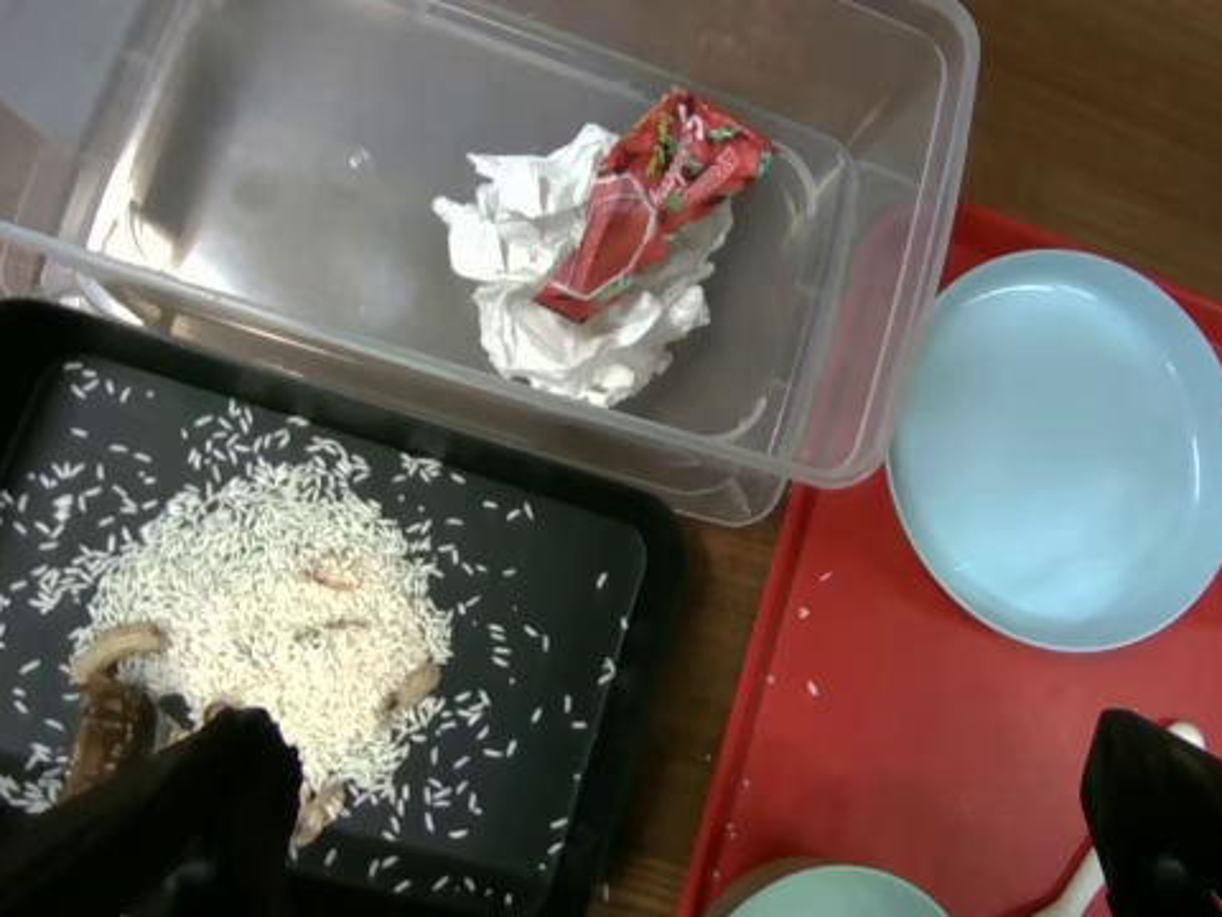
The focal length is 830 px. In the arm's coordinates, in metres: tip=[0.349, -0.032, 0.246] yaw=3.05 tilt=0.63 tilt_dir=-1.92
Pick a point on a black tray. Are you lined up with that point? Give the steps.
Black tray: pixel (36, 368)
Where the gripper would land if lowered vertically: (574, 631)
Offset right in the image ≈ -0.207 m
Offset up in the image ≈ 0.096 m
Image right, in the arm's axes = (cos(yaw), sin(yaw)) = (cos(3.05), sin(3.05)) = (-0.996, 0.091)
Image up, in the arm's axes = (-sin(yaw), cos(yaw)) = (-0.091, -0.996)
Move = offset right × image right + offset up × image up = -0.207 × (-0.996, 0.091) + 0.096 × (-0.091, -0.996) = (0.197, -0.114) m
Target = tip + move = (0.349, -0.032) + (0.197, -0.114) = (0.546, -0.146) m
Length of the move = √(0.197² + (-0.114)²) = 0.228 m
Lined up (within 0.02 m)? 0.228 ≥ 0.02, so no
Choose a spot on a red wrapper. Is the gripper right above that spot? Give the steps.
Red wrapper: pixel (686, 161)
Where the gripper would land if lowered vertically: (574, 631)
Offset right in the image ≈ 0.037 m
Offset up in the image ≈ 0.194 m
Image right, in the arm's axes = (cos(yaw), sin(yaw)) = (cos(3.05), sin(3.05)) = (-0.996, 0.091)
Image up, in the arm's axes = (-sin(yaw), cos(yaw)) = (-0.091, -0.996)
Move = offset right × image right + offset up × image up = 0.037 × (-0.996, 0.091) + 0.194 × (-0.091, -0.996) = (-0.055, -0.190) m
Target = tip + move = (0.349, -0.032) + (-0.055, -0.190) = (0.294, -0.222) m
Length of the move = √((-0.055)² + (-0.190)²) = 0.198 m
Lined up (within 0.02 m)? 0.198 ≥ 0.02, so no
